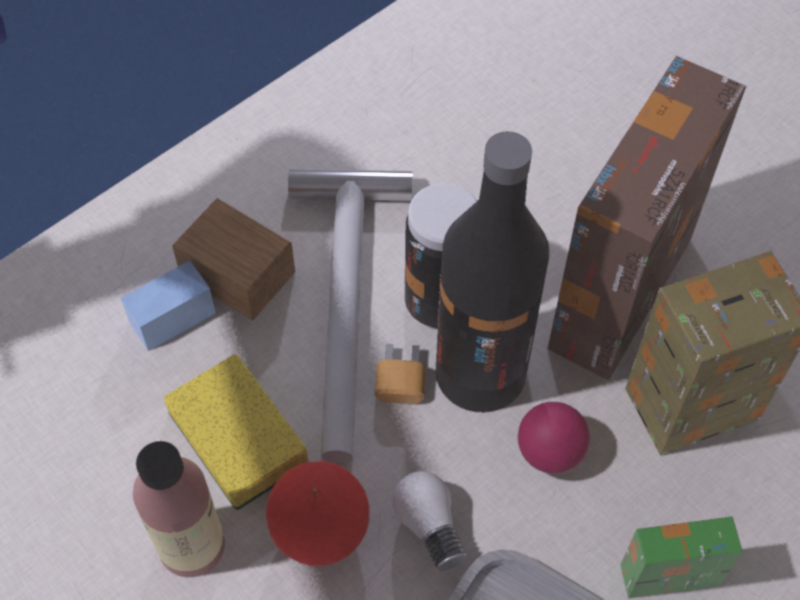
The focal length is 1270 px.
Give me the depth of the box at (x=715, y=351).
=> Approx. 88.6 cm.
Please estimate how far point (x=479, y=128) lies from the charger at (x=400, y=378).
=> Approx. 28.4 cm.
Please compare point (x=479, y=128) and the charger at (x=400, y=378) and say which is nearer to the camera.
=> The charger at (x=400, y=378).
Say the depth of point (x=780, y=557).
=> Approx. 97.8 cm.
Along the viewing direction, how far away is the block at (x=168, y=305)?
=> Approx. 104.3 cm.
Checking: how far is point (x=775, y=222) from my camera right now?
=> Approx. 113.7 cm.
